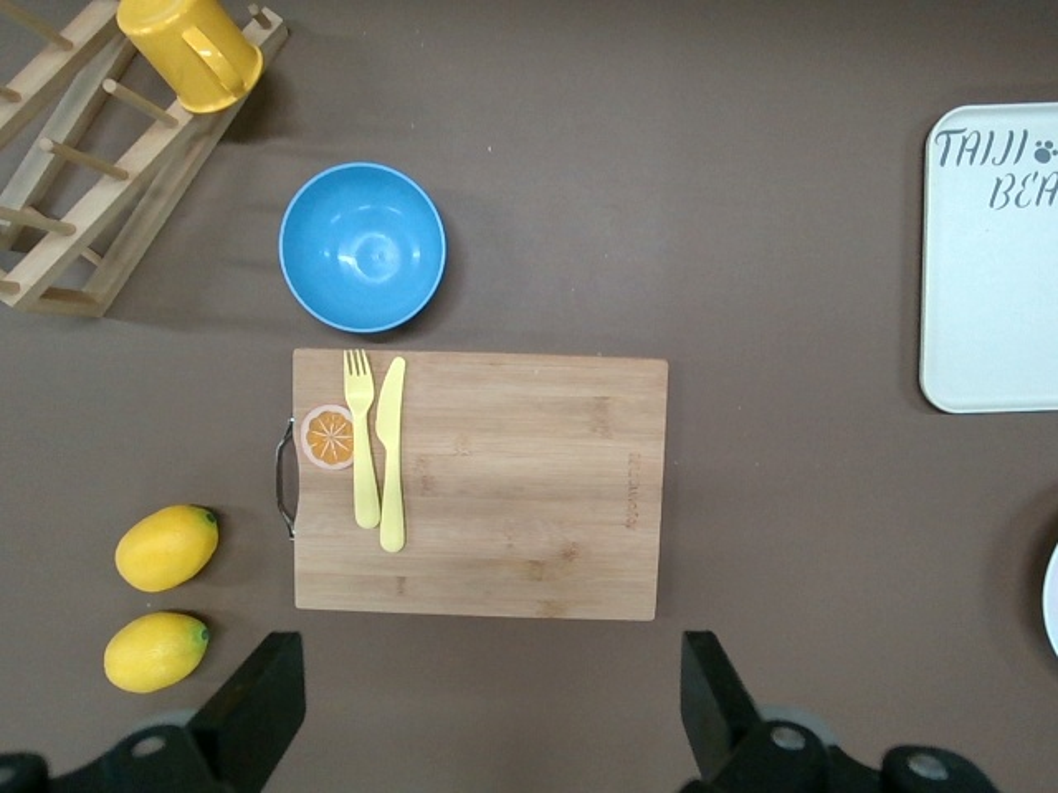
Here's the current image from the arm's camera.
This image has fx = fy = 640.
Determine the physical width of the cutting board at pixel [496, 481].

Looks like 0.324 metres.

What's the range from the camera to the cutting board at pixel [496, 481]?

Approximately 0.570 metres.

How far would I have to move to get from the lemons at pixel [167, 549] to the cutting board at pixel [496, 481] in a straight line?

My estimate is 0.284 metres.

